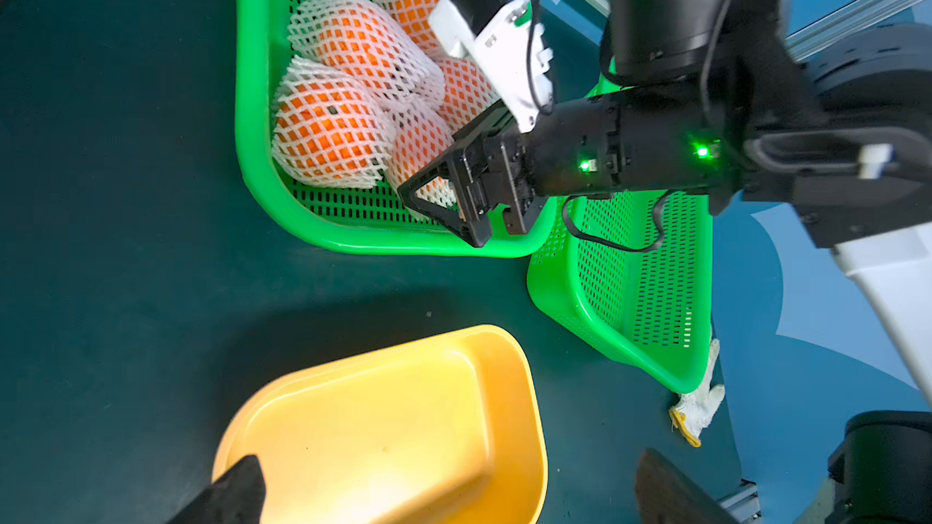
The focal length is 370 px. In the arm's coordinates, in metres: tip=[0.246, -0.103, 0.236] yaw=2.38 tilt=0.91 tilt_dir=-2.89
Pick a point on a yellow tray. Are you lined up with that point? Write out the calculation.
Yellow tray: at (522, 404)
Going straight down, the gripper lands at: (279, 385)
Offset right in the image: about 0.196 m
Offset up in the image: about -0.020 m
Image right, in the arm's axes = (cos(yaw), sin(yaw)) = (cos(2.38), sin(2.38)) = (-0.724, 0.690)
Image up, in the arm's axes = (-sin(yaw), cos(yaw)) = (-0.690, -0.724)
Move = offset right * image right + offset up * image up = 0.196 * (-0.724, 0.690) + (-0.020) * (-0.690, -0.724) = (-0.128, 0.150) m
Target = tip + move = (0.246, -0.103) + (-0.128, 0.150) = (0.118, 0.047) m
Distance to move = sqrt((-0.128)^2 + 0.150^2) = 0.197 m
Lined up (within 0.02 m)? 0.197 >= 0.02, so no
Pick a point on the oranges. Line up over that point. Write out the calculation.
Oranges: at (323, 123)
Going straight down, the gripper lands at: (279, 385)
Offset right in the image: about -0.006 m (measured parallel to the ground, though from here the point appears right of the landing spot)
Offset up in the image: about 0.161 m
Image right, in the arm's axes = (cos(yaw), sin(yaw)) = (cos(2.38), sin(2.38)) = (-0.724, 0.690)
Image up, in the arm's axes = (-sin(yaw), cos(yaw)) = (-0.690, -0.724)
Move = offset right * image right + offset up * image up = -0.006 * (-0.724, 0.690) + 0.161 * (-0.690, -0.724) = (-0.107, -0.121) m
Target = tip + move = (0.246, -0.103) + (-0.107, -0.121) = (0.139, -0.224) m
Distance to move = sqrt((-0.107)^2 + (-0.121)^2) = 0.162 m
Lined up before moving (within 0.02 m)? 0.162 >= 0.02, so no
